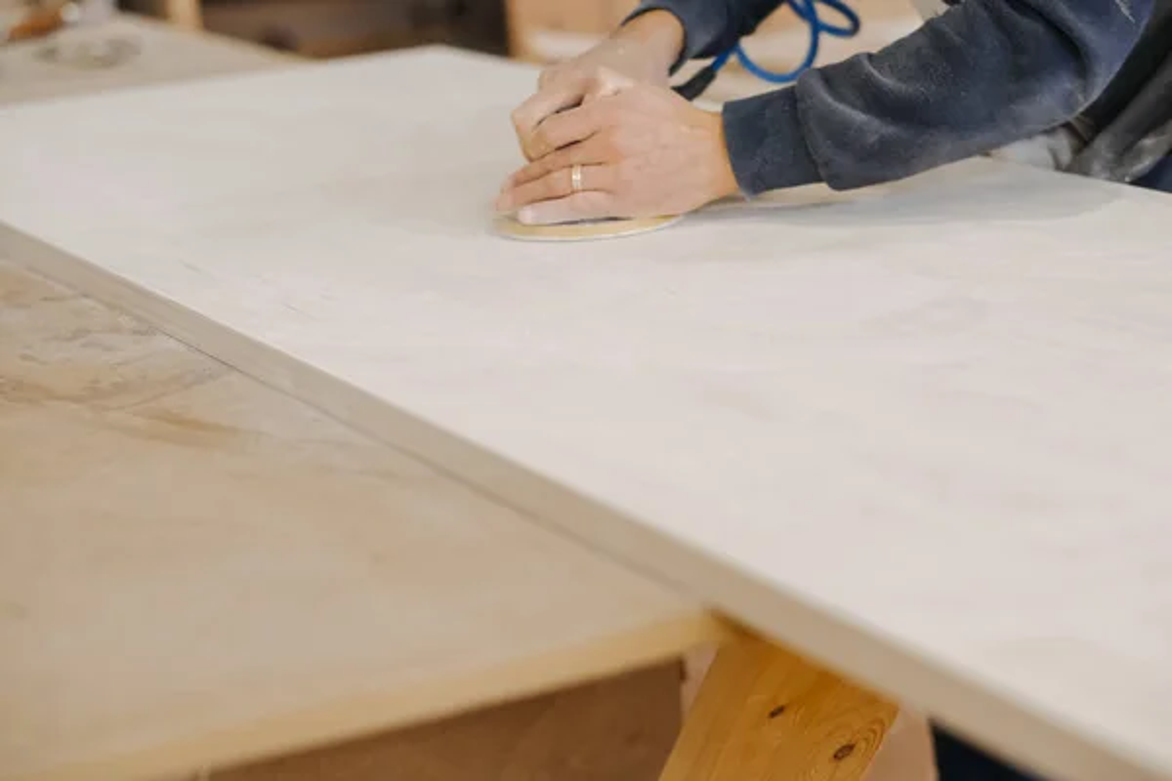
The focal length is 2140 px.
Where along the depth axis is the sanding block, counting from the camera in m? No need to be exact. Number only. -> 1.7
